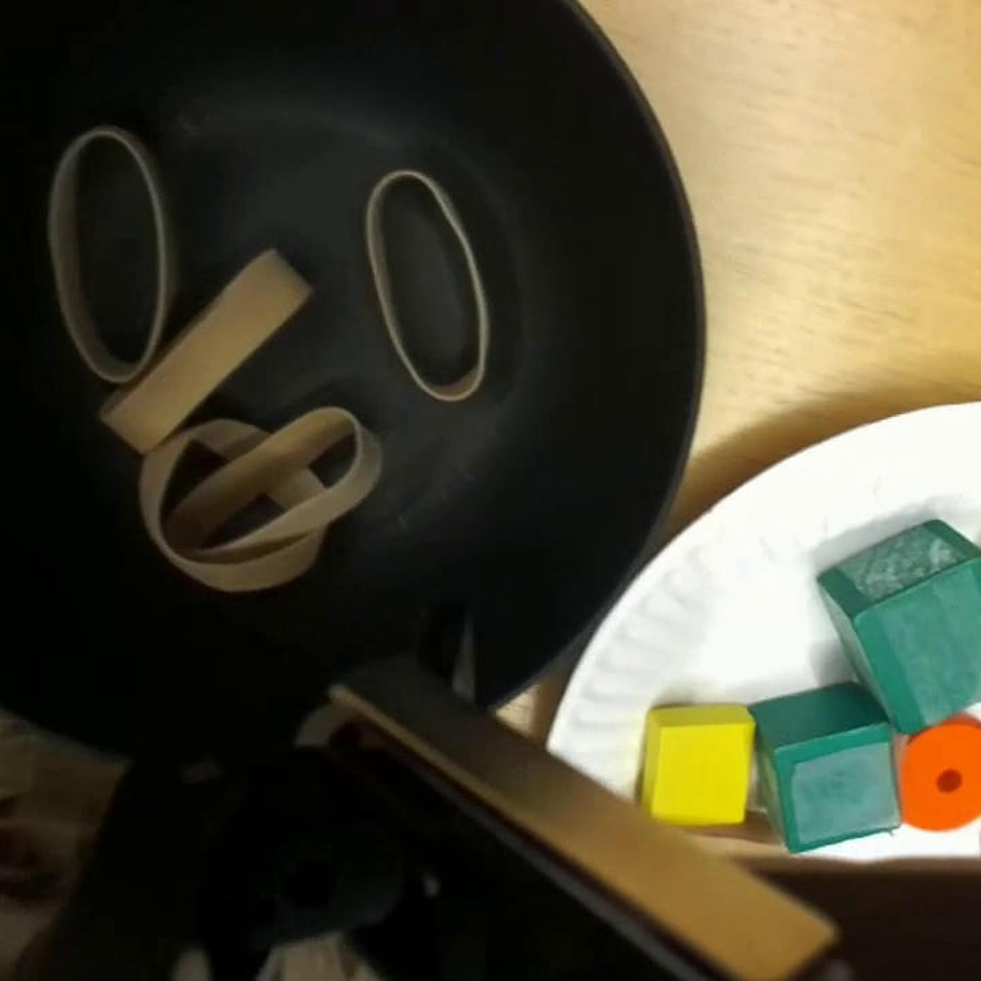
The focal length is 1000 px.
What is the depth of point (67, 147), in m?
0.216
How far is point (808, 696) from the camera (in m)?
0.279
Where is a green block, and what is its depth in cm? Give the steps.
Location: (910, 594)
Edge pixels: (888, 540), (963, 709)
Size in pixels = sqrt((963 - 888)**2 + (709 - 540)**2) = 185 px
Real size ~ 4.7 cm
Distance = focal length * real size / size in pixels = 1000 * 4.7 / 185 = 25.4 cm
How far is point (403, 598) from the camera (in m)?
0.247
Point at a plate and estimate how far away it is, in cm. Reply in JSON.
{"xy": [717, 635], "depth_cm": 27.2}
